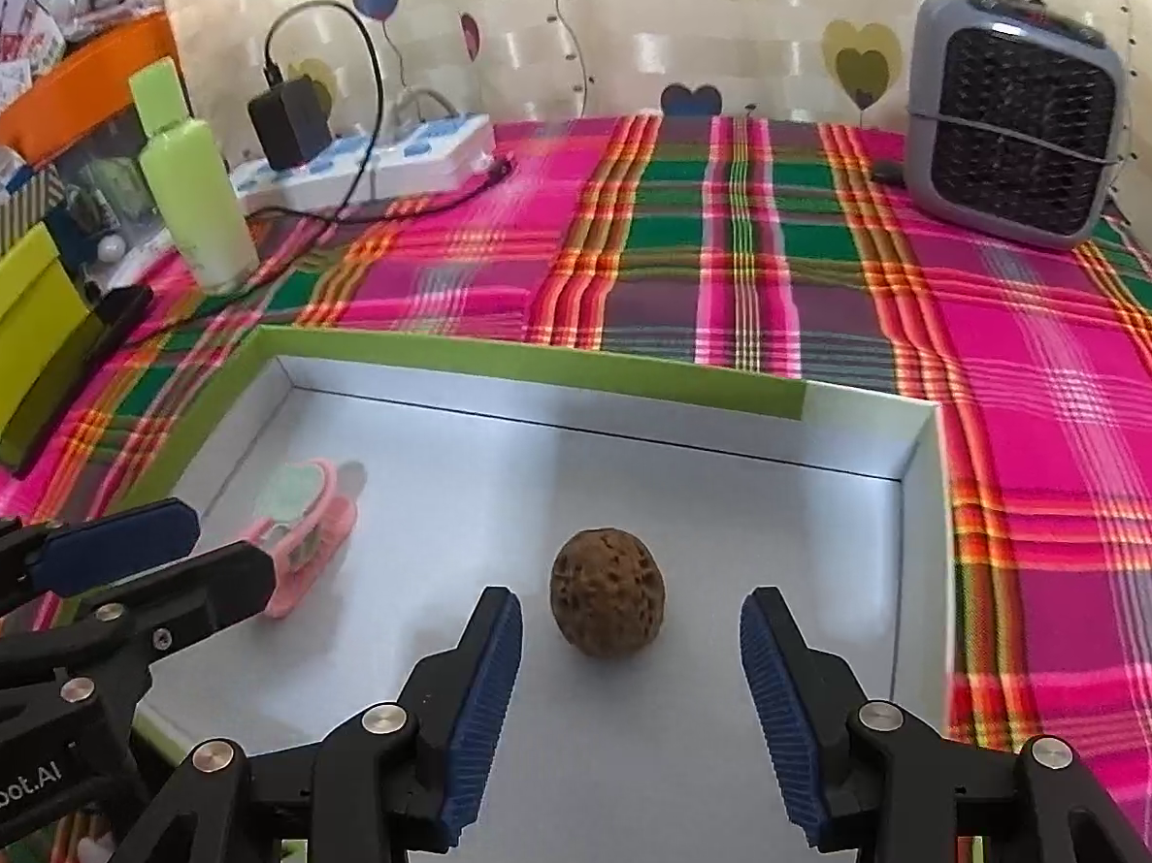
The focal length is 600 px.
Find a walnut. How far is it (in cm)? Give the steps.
Location: (606, 580)
Edge pixels: (608, 528), (608, 657)
Span in pixels = 657 - 528 = 129 px
True span: about 3.1 cm
Depth = focal length * true span / span in pixels = 600 * 3.1 / 129 = 14.4 cm
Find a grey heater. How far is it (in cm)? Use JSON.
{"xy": [1015, 89], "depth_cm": 19.9}
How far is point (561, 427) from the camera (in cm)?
19.8
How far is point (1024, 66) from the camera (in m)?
0.187
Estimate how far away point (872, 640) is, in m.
0.142
